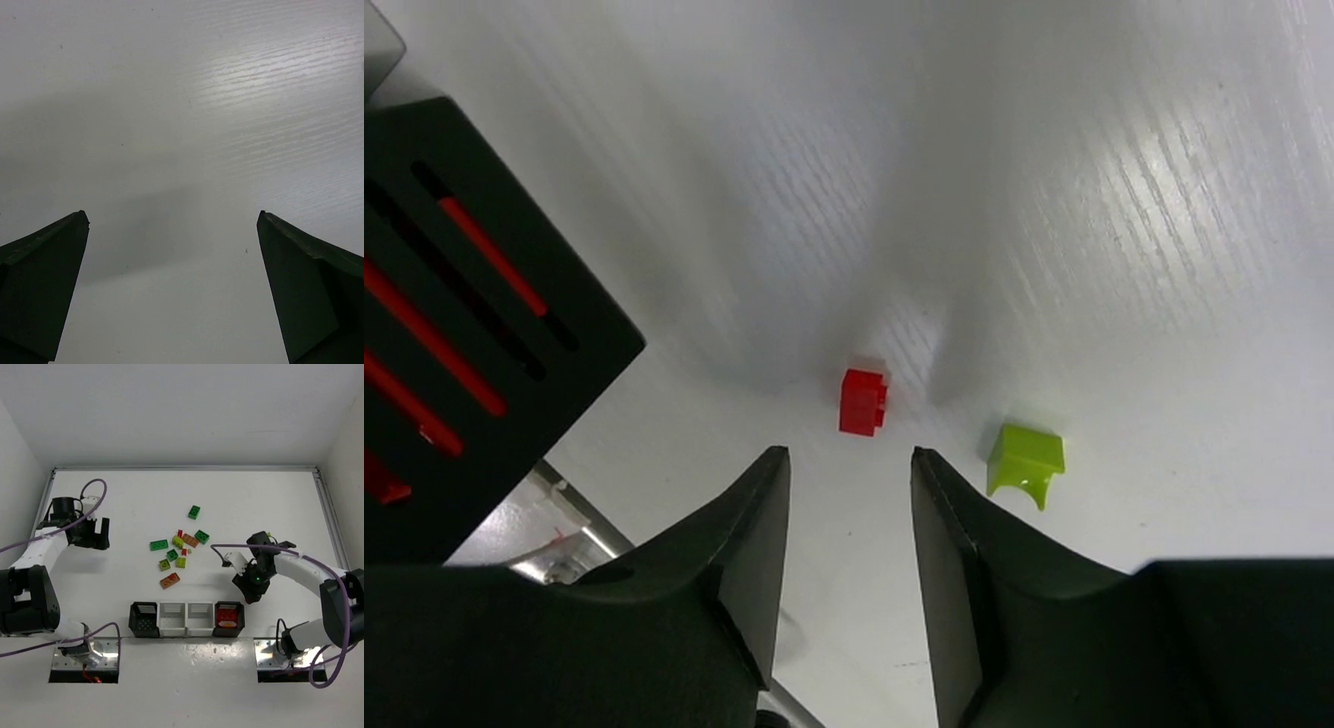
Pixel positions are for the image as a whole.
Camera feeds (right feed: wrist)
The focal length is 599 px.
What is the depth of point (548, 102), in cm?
13.3
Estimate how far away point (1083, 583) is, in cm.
3.9
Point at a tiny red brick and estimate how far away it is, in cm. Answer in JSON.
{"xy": [863, 400], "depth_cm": 15.5}
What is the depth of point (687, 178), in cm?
13.6
